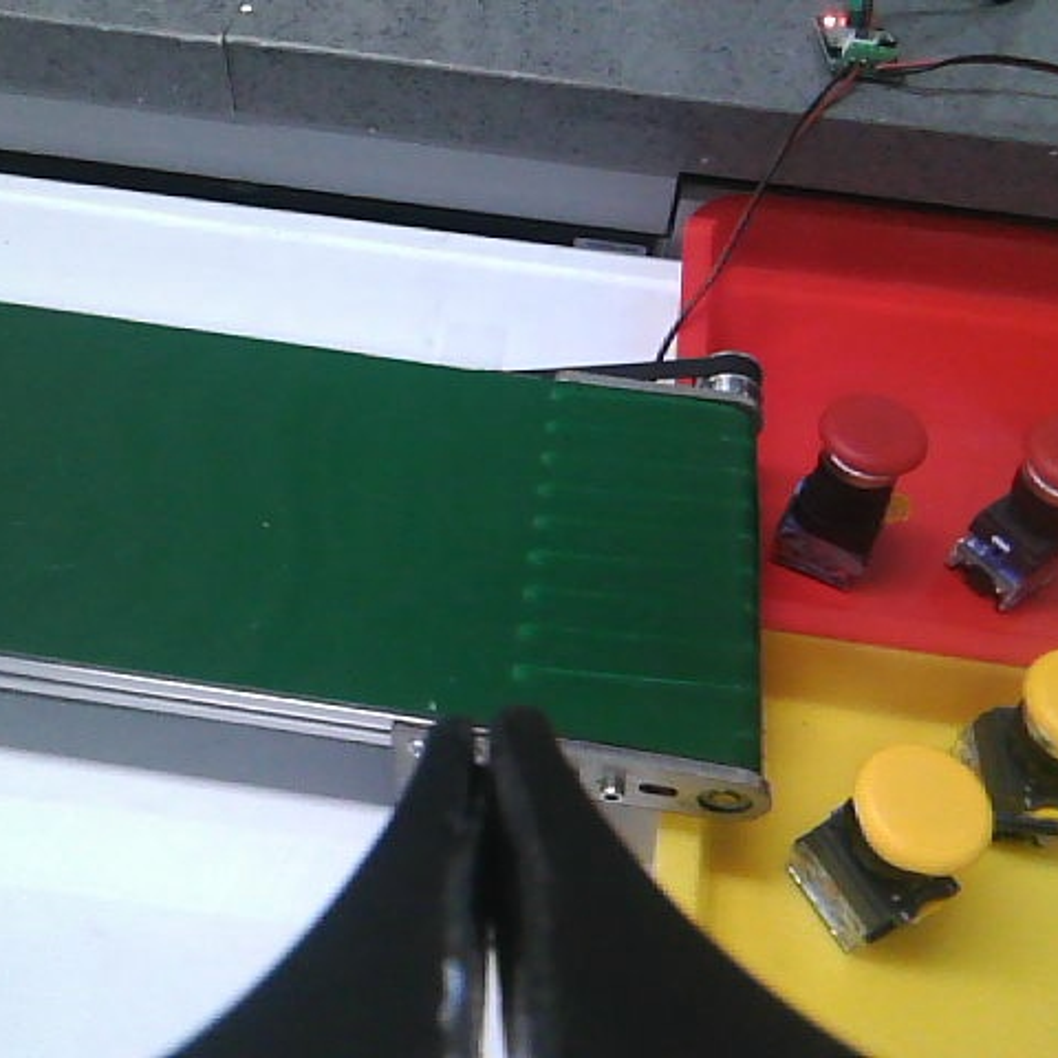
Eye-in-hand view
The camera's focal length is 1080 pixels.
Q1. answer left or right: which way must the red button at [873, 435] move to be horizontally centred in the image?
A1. left

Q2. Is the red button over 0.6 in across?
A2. yes

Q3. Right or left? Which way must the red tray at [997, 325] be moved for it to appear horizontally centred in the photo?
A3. left

